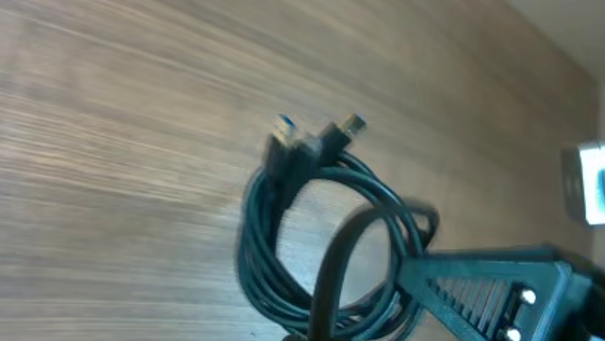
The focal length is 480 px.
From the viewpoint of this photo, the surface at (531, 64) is 29.6 in away.
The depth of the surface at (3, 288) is 12.2 in.
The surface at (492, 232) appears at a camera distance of 26.1 in.
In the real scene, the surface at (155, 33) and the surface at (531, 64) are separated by 23.9 in, point to point.
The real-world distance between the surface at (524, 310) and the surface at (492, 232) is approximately 18.5 in.
